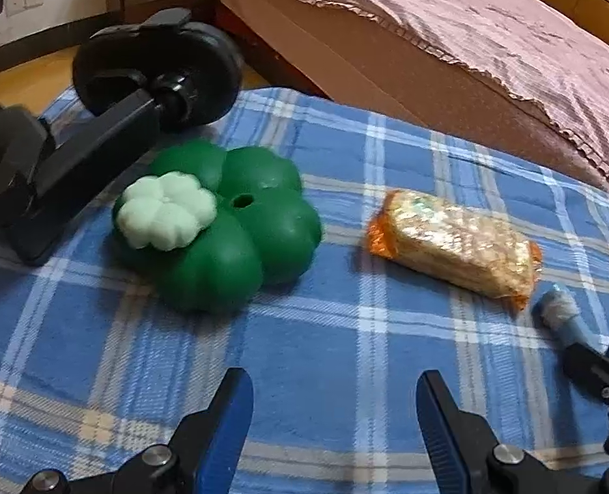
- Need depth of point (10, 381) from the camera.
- The estimated depth of point (10, 381) from the camera is 128 millimeters.
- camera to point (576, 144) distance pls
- By my estimate, point (576, 144) is 601 millimeters from the camera.
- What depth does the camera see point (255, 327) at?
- Point (255, 327) is at a depth of 165 millimeters.
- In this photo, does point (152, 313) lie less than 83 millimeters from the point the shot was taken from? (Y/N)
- N
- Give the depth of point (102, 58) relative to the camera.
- The depth at point (102, 58) is 196 millimeters.
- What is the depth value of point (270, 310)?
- Along the camera's viewing axis, point (270, 310) is 171 millimeters out.
